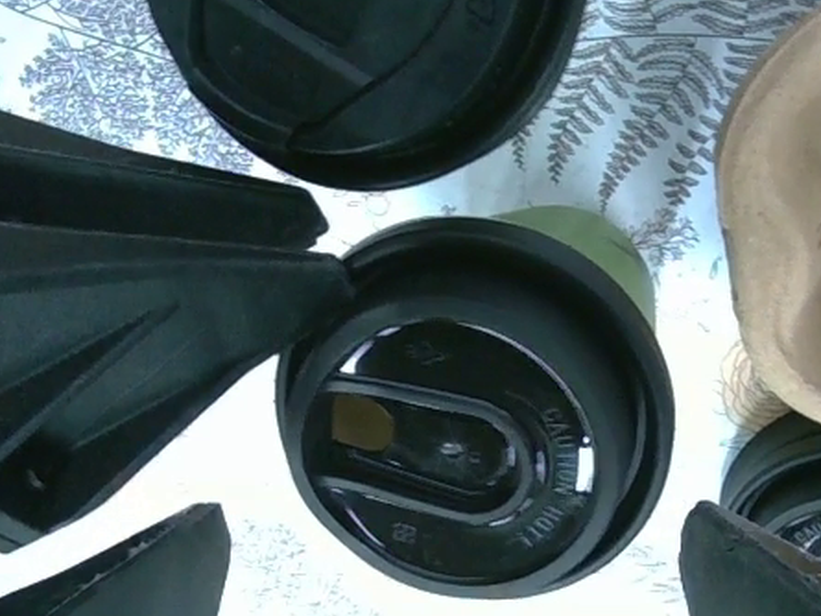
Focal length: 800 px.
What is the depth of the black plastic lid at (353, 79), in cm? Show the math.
True size ≈ 6.9 cm
Endpoints: (187, 79), (558, 79)
Apparent size = 558 − 187 = 371 px
Depth = focal length × true size ÷ apparent size = 800 × 6.9 ÷ 371 = 14.9 cm
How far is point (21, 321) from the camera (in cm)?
13.3
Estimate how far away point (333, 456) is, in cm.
17.2
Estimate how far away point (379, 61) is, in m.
0.140
